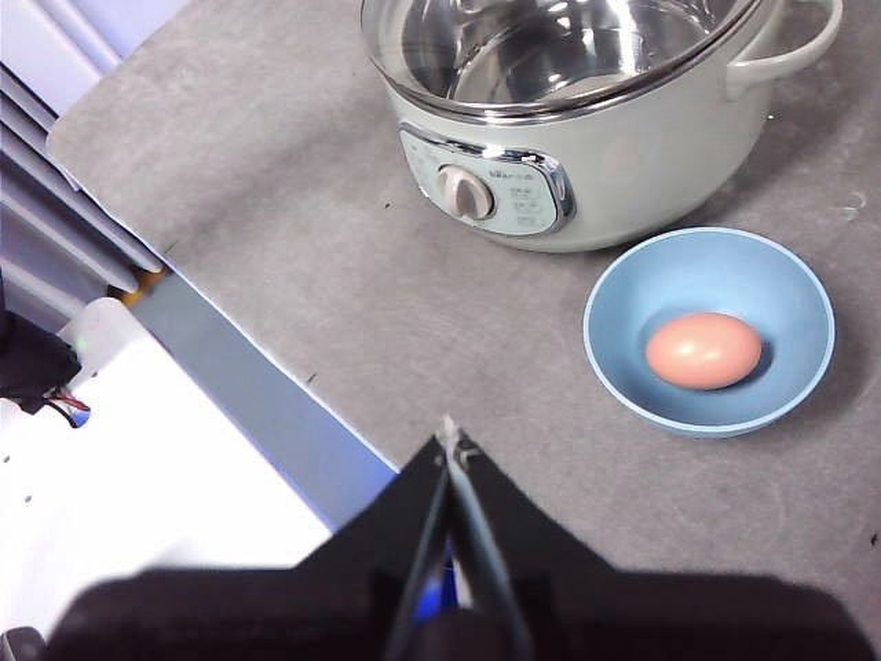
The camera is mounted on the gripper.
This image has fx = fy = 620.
Query: If the knob at <465, 193> should be pushed toward the egg at <702, 350>, do the fingers go on its right or left side in the camera image?
Result: left
Query: To slide the egg at <702, 350> away from the knob at <465, 193>, which way do I push it, right or left, from the camera's view?
Result: right
Query: If air were blown at the blue plate at <702, 269> from the photo's middle outward, which way would the blue plate at <702, 269> be pushed, left or right?
Result: right
Query: If this image were projected onto a see-through screen, is the blue plate at <702, 269> on the left or right for viewers on the projector's side?
Result: right
Query: Ranked by vertical place in the image, with rank 1 nearest the top edge, which of the egg at <702, 350> or the knob at <465, 193> has the lower-numbered rank?
Result: the knob
